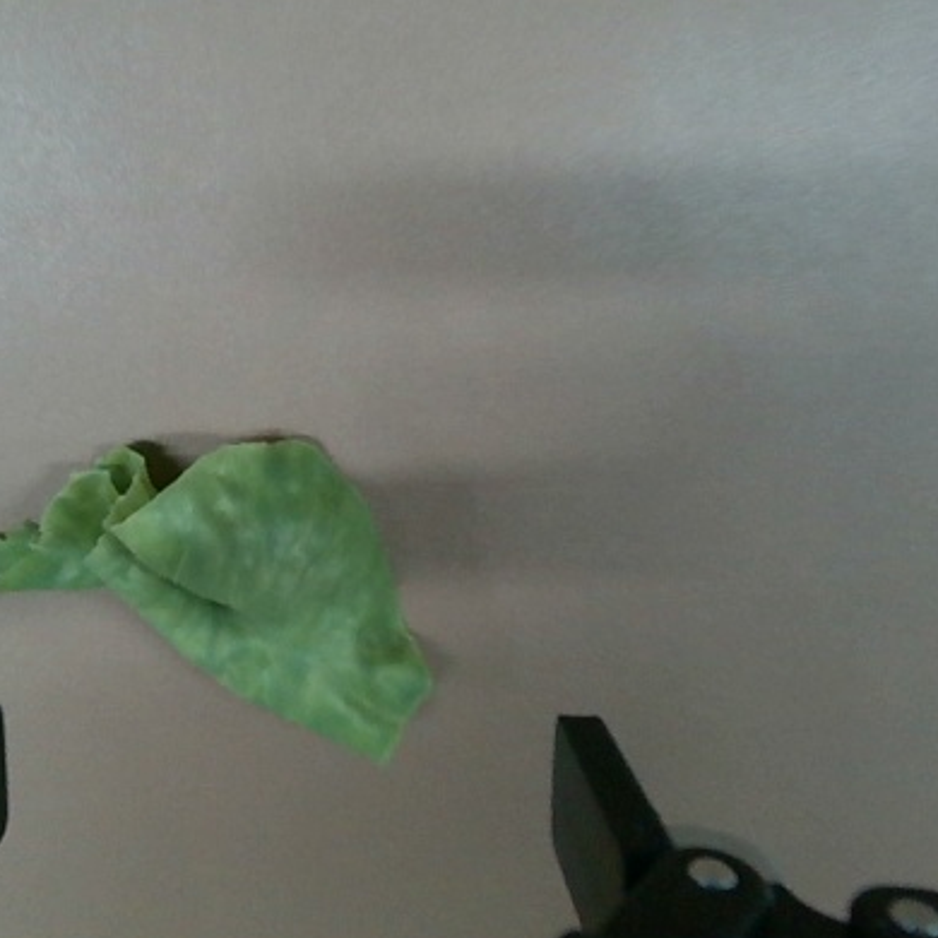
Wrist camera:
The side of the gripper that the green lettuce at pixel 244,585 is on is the left.
